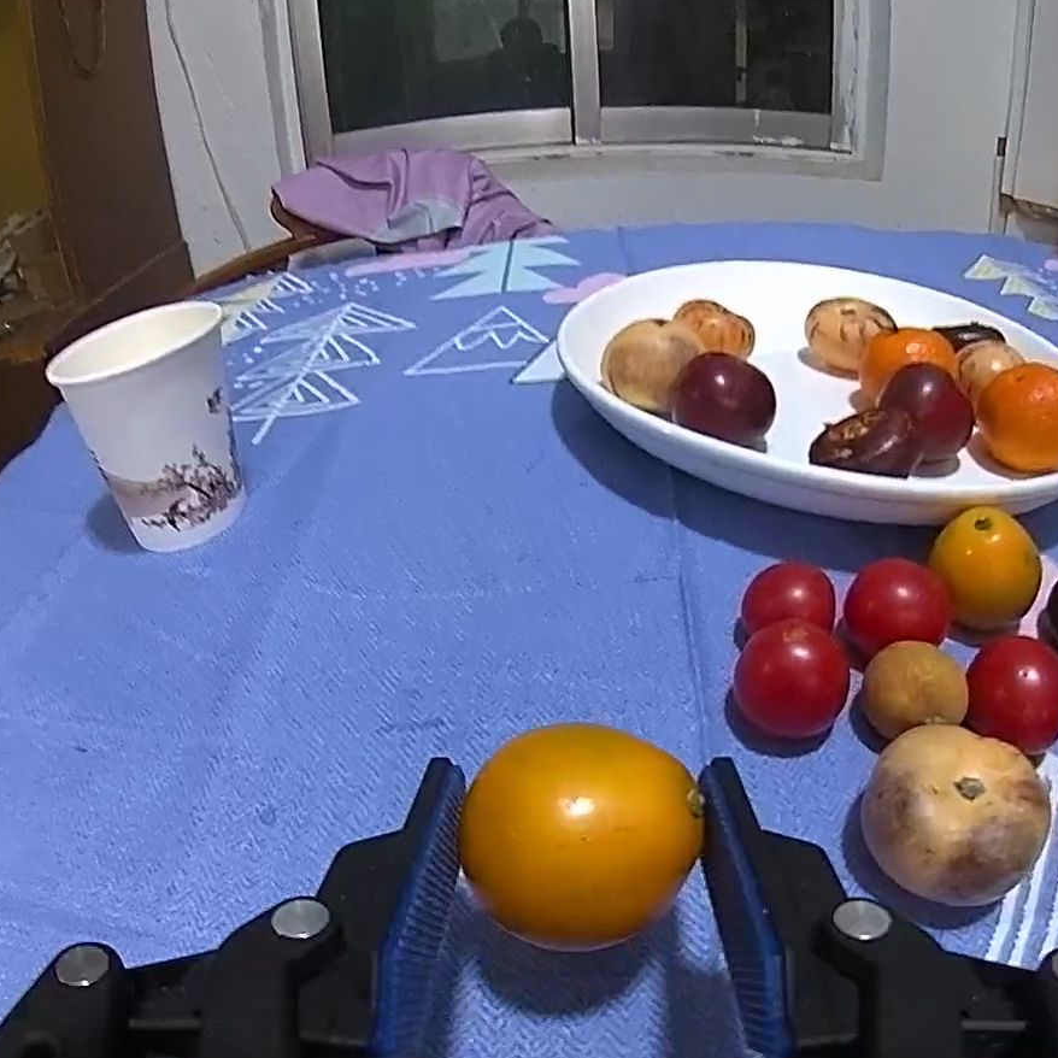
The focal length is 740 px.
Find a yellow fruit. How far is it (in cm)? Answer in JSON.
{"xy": [579, 817], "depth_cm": 10.1}
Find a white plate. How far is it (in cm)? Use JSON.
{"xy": [773, 295], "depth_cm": 38.8}
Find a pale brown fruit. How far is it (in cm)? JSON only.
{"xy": [953, 812], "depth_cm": 13.6}
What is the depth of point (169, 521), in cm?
25.4
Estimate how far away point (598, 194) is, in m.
1.247
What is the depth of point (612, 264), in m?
0.489
